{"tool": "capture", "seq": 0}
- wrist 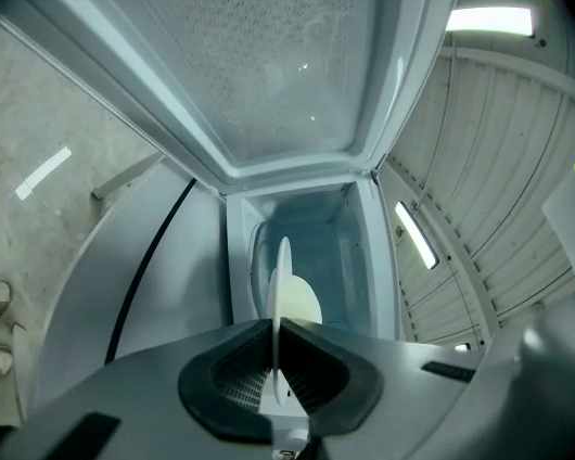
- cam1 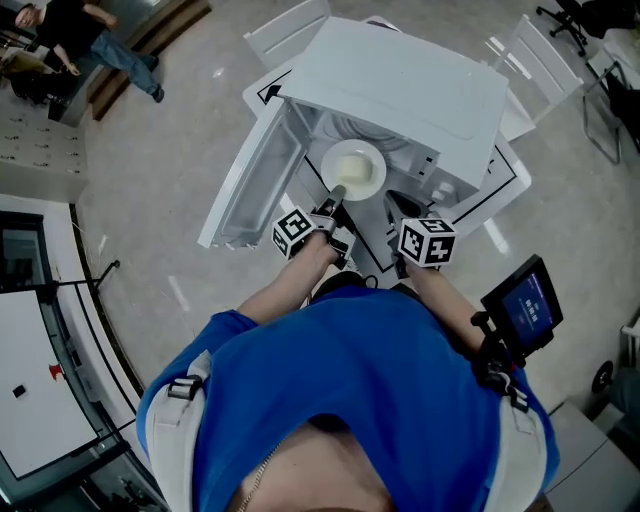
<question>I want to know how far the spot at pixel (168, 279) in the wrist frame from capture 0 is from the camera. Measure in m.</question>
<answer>The distance between the lens and the spot at pixel (168, 279) in the wrist frame from capture 0 is 0.135 metres.</answer>
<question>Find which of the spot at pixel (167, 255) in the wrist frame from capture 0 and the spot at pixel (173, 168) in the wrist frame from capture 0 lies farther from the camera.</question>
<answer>Comparing how far the spot at pixel (167, 255) in the wrist frame from capture 0 and the spot at pixel (173, 168) in the wrist frame from capture 0 are from the camera, the farther is the spot at pixel (173, 168) in the wrist frame from capture 0.</answer>
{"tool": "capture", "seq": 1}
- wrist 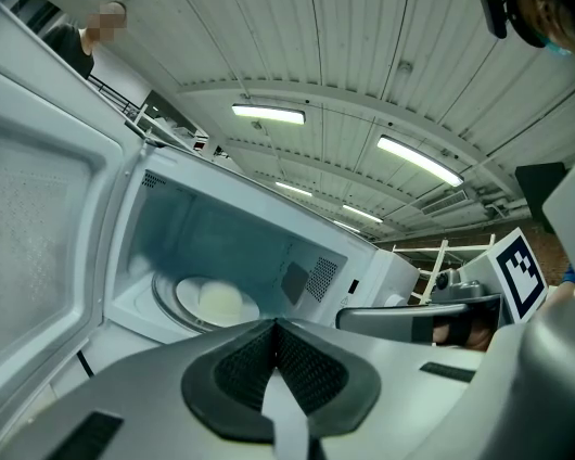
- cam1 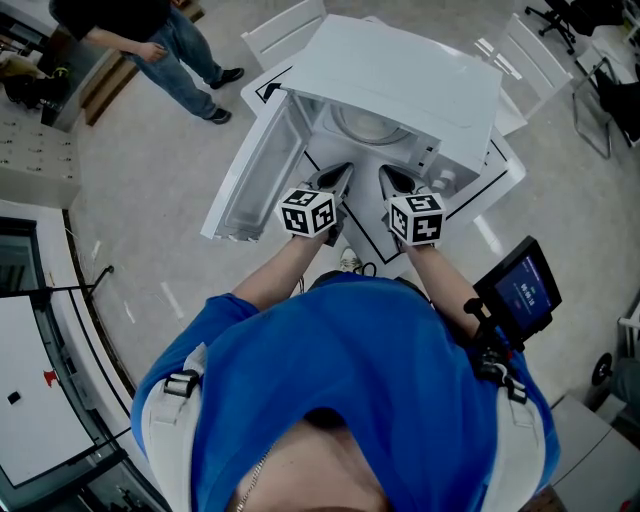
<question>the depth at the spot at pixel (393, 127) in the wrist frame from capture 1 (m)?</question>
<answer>The camera sees the spot at pixel (393, 127) in the wrist frame from capture 1 at a depth of 1.815 metres.</answer>
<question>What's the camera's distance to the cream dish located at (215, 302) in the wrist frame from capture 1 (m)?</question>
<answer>Looking through the camera, the cream dish located at (215, 302) in the wrist frame from capture 1 is about 0.234 metres away.</answer>
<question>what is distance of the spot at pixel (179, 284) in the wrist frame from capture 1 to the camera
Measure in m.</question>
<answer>The spot at pixel (179, 284) in the wrist frame from capture 1 appears at a camera distance of 0.239 metres.</answer>
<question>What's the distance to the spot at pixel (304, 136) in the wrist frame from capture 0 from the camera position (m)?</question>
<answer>Measured from the camera, the spot at pixel (304, 136) in the wrist frame from capture 0 is 0.163 metres away.</answer>
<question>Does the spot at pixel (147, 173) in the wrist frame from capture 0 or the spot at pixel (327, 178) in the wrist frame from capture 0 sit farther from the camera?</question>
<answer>Of the spot at pixel (147, 173) in the wrist frame from capture 0 and the spot at pixel (327, 178) in the wrist frame from capture 0, the camera is farther from the spot at pixel (327, 178) in the wrist frame from capture 0.</answer>
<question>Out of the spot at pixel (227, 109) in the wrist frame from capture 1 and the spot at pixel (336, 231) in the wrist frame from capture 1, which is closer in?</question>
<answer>Between the spot at pixel (227, 109) in the wrist frame from capture 1 and the spot at pixel (336, 231) in the wrist frame from capture 1, the one that comes first in depth is the spot at pixel (336, 231) in the wrist frame from capture 1.</answer>
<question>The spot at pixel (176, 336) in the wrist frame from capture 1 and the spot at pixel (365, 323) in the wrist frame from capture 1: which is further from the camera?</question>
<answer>Ranking the spot at pixel (176, 336) in the wrist frame from capture 1 and the spot at pixel (365, 323) in the wrist frame from capture 1 by depth, the farther comes out as the spot at pixel (176, 336) in the wrist frame from capture 1.</answer>
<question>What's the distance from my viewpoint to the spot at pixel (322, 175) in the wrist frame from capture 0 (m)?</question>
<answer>The depth of the spot at pixel (322, 175) in the wrist frame from capture 0 is 0.226 metres.</answer>
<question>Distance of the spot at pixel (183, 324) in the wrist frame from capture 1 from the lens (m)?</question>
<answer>The spot at pixel (183, 324) in the wrist frame from capture 1 has a depth from the camera of 0.174 metres.</answer>
